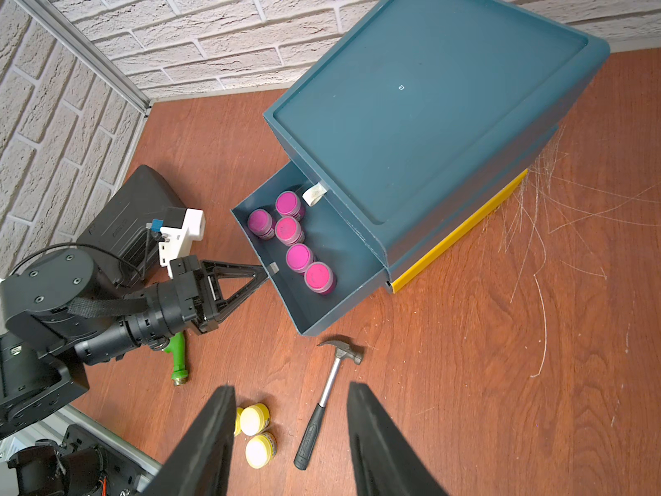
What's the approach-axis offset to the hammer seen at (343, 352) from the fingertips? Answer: Approximately 223 millimeters
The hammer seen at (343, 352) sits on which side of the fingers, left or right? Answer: Right
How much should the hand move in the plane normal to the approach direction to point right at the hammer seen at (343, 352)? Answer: Right: 69 millimeters; down: 213 millimeters
